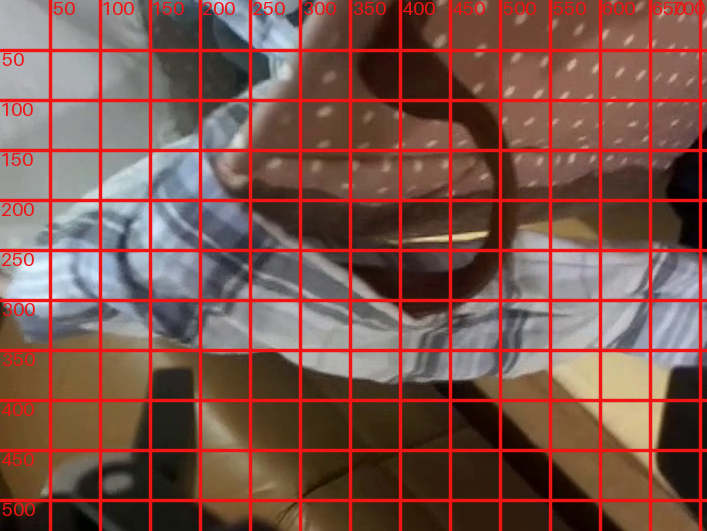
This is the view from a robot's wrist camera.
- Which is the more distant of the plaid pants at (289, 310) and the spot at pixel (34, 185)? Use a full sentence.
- Of the two, the plaid pants at (289, 310) and the spot at pixel (34, 185), the farther is the spot at pixel (34, 185).
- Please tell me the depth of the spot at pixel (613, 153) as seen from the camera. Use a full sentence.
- The spot at pixel (613, 153) lies at roughly 18.0 inches from the camera.
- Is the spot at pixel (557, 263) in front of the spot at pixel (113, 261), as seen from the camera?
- No.
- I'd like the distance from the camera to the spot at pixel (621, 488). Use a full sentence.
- Seen from the camera, the spot at pixel (621, 488) lies at a depth of 42.9 inches.
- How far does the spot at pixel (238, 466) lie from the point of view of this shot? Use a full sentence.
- Judging by eye, the spot at pixel (238, 466) is 38.1 inches from the camera.
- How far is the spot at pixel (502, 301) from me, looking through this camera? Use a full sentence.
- The estimated depth of the spot at pixel (502, 301) from the camera is 14.2 inches.
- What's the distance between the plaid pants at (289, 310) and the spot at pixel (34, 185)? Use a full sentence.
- In the real scene, the plaid pants at (289, 310) and the spot at pixel (34, 185) are separated by 9.1 inches, point to point.
